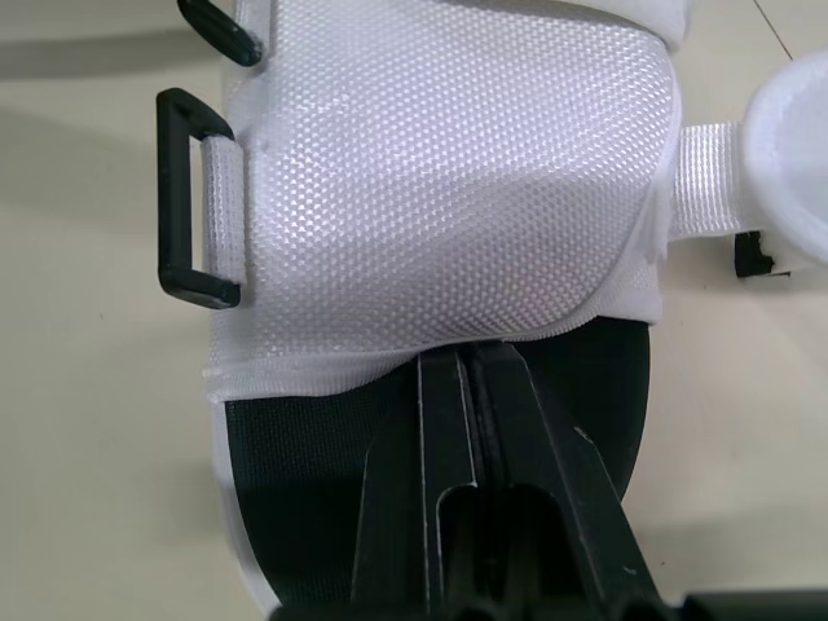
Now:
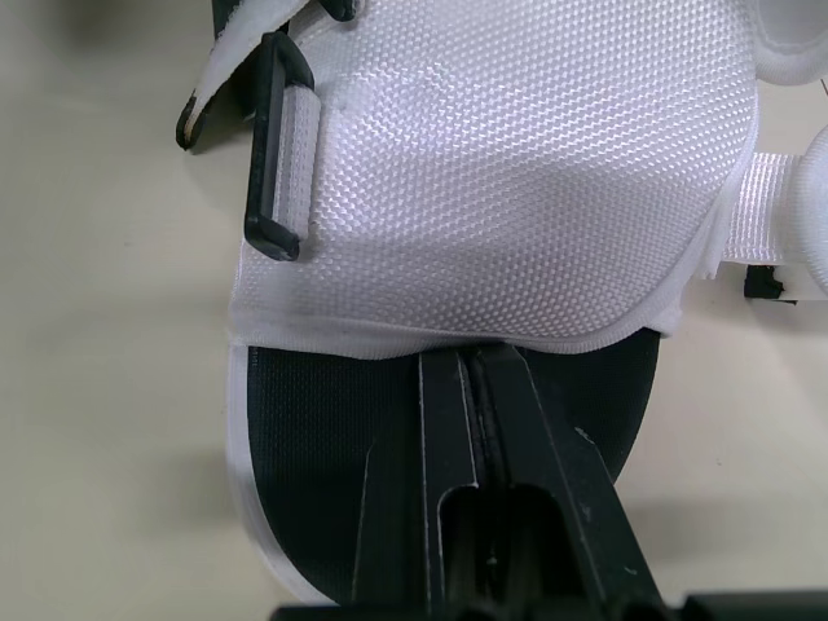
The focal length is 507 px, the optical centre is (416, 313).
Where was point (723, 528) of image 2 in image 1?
[744, 513]
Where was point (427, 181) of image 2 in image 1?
[362, 207]
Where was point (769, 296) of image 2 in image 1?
[761, 273]
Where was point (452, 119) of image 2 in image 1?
[373, 140]
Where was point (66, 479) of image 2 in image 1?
[61, 548]
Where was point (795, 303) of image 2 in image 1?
[788, 275]
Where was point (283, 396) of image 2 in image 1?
[261, 437]
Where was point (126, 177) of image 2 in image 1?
[96, 248]
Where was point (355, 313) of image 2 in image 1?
[313, 345]
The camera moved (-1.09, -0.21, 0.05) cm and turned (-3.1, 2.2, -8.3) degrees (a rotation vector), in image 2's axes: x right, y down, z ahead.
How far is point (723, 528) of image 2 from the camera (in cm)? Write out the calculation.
Same point in image 1: (744, 513)
Lens distortion: small
Corrected for the turn = (744, 513) rotated by (3.1, -2.2, 8.3) degrees = (682, 520)
Shift in x = 682 - 723 = -41 px
Pixels from centre = 682 - 416 = 266 px
Depth = (focal length * move right - pixels from centre * move ahead) / shift = (507 * (-1.09) - 266 * 0.05) / (-41) = (-552.63 - 13.3) / (-41) = -565.93 / (-41) = 13.8 cm
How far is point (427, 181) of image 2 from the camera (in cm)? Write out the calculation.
Same point in image 1: (362, 207)
Lens distortion: small
Corrected for the turn = (362, 207) rotated by (3.1, -2.2, 8.3) degrees = (360, 169)
Shift in x = 360 - 427 = -67 px
Pixels from centre = 360 - 416 = -56 px
Depth = (focal length * move right - pixels from centre * move ahead) / shift = (507 * (-1.09) - (-56) * 0.05) / (-67) = (-552.63 - (-2.8)) / (-67) = -549.83 / (-67) = 8.2 cm
